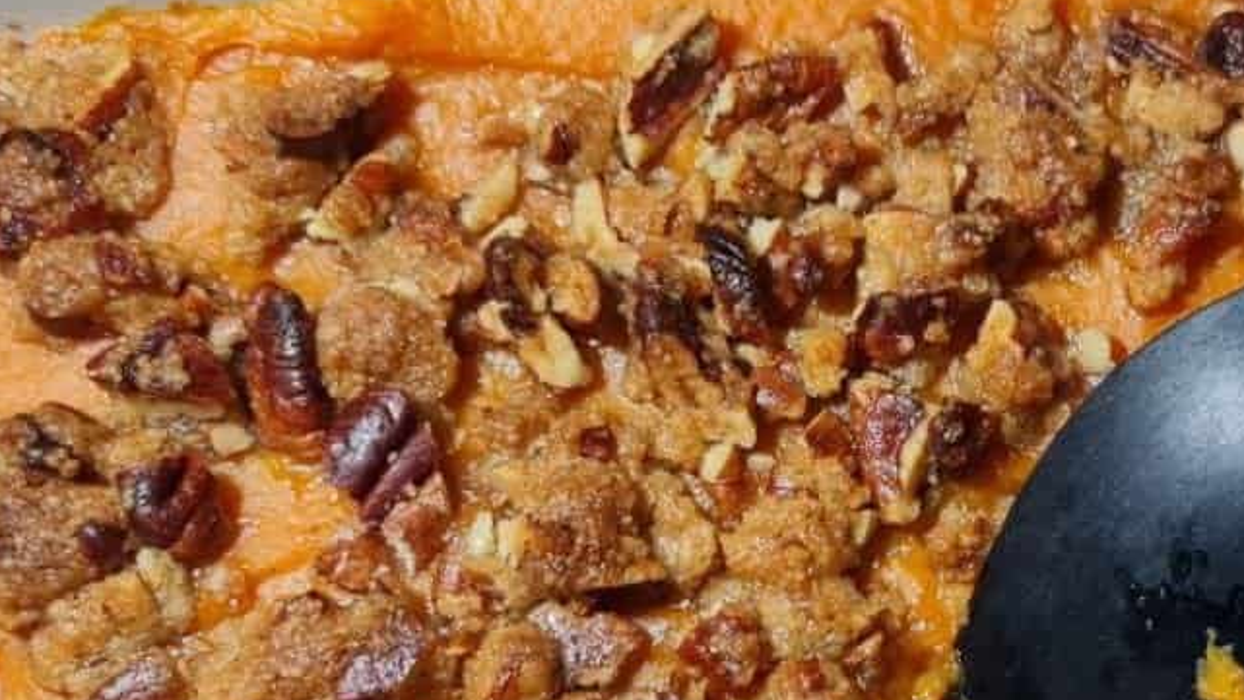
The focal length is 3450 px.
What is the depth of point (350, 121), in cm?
47.0
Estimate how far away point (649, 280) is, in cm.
46.9
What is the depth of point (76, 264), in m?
0.465
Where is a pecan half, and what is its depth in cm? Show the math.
Location: (284, 371)
Edge pixels: (270, 287), (295, 448)
Size in the image = √((295 − 270)² + (448 − 287)²) = 163 px
True size ≈ 2.2 cm
Distance = focal length × true size / size in the image = 3450 × 2.2 / 163 = 46.6 cm
